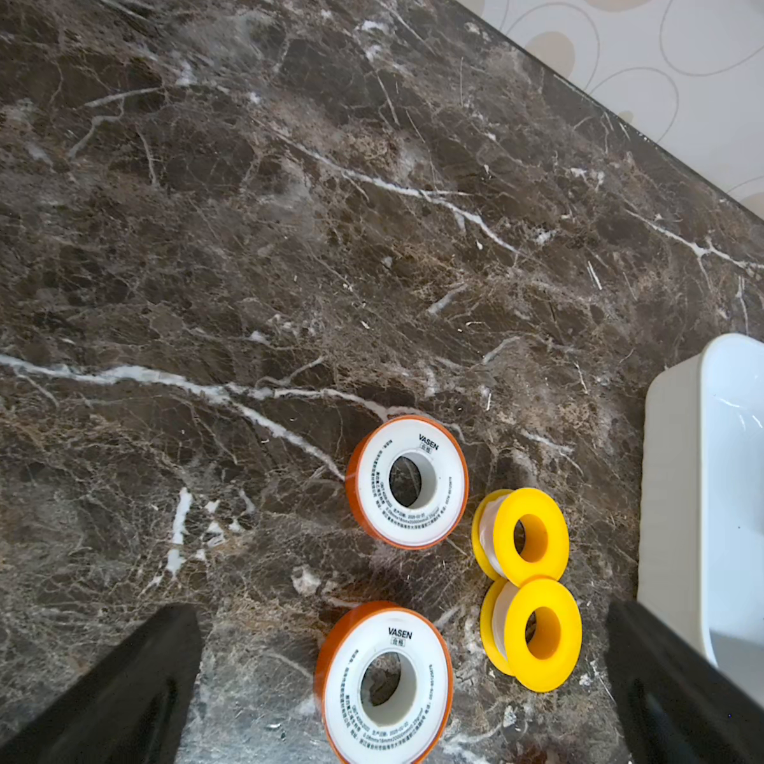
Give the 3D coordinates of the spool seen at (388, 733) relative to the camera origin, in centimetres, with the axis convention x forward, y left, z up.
21.8, 0.5, -16.8

